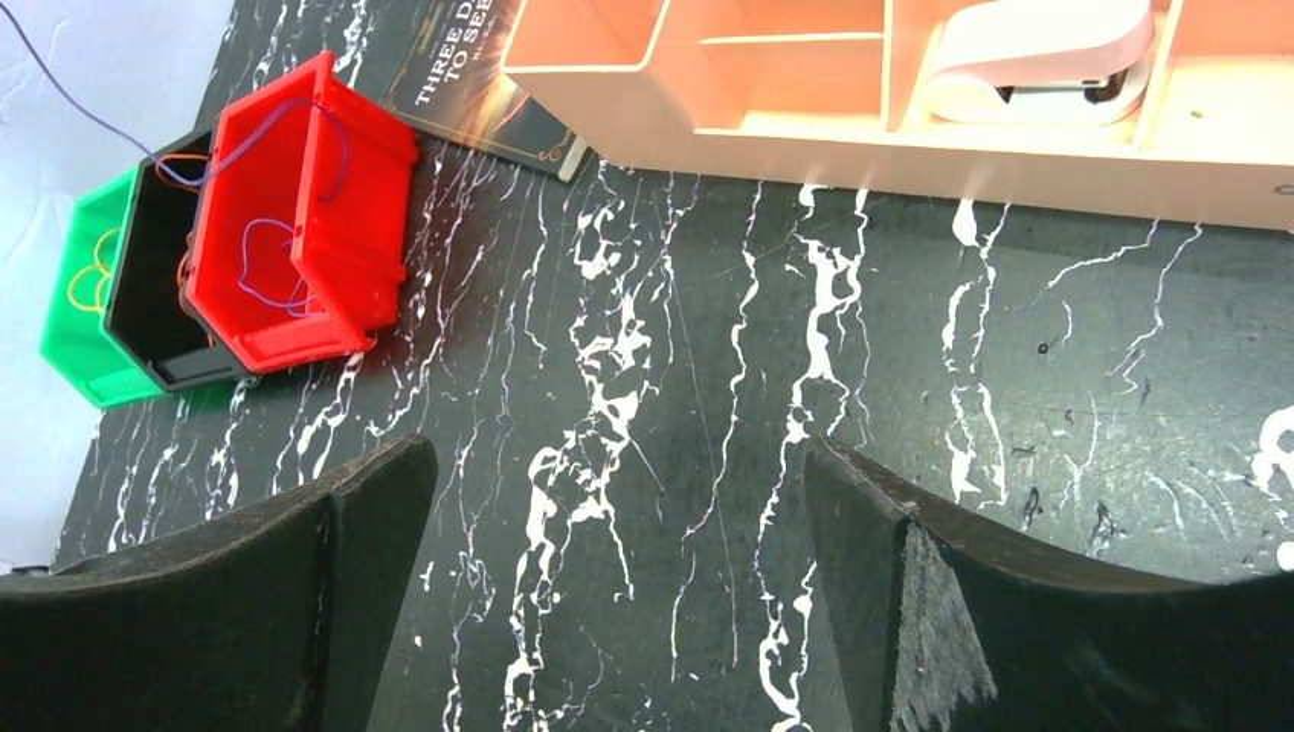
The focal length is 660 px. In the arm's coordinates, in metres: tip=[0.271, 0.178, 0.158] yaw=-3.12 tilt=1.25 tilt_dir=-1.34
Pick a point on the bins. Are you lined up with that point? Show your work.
Bins: pixel (348, 229)
Where the gripper would land if lowered vertically: (817, 509)
Offset right in the image: about -0.254 m
Offset up in the image: about 0.180 m
Image right, in the arm's axes = (cos(yaw), sin(yaw)) = (cos(-3.12), sin(-3.12)) = (-1.000, -0.022)
Image up, in the arm's axes = (-sin(yaw), cos(yaw)) = (0.022, -1.000)
Move = offset right * image right + offset up * image up = -0.254 * (-1.000, -0.022) + 0.180 * (0.022, -1.000) = (0.258, -0.174) m
New position = tip + move = (0.271, 0.178) + (0.258, -0.174) = (0.529, 0.004) m
Distance to move = sqrt(0.258^2 + (-0.174)^2) = 0.311 m
Lined up (within 0.02 m)? 0.311 >= 0.02, so no
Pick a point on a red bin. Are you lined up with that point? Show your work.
Red bin: pixel (305, 214)
Where the gripper would land if lowered vertically: (817, 509)
Offset right in the image: about -0.250 m
Offset up in the image: about 0.173 m
Image right, in the arm's axes = (cos(yaw), sin(yaw)) = (cos(-3.12), sin(-3.12)) = (-1.000, -0.022)
Image up, in the arm's axes = (-sin(yaw), cos(yaw)) = (0.022, -1.000)
Move = offset right * image right + offset up * image up = -0.250 * (-1.000, -0.022) + 0.173 * (0.022, -1.000) = (0.254, -0.167) m
New position = tip + move = (0.271, 0.178) + (0.254, -0.167) = (0.525, 0.011) m
Distance to move = sqrt(0.254^2 + (-0.167)^2) = 0.304 m
Lined up (within 0.02 m)? 0.304 >= 0.02, so no
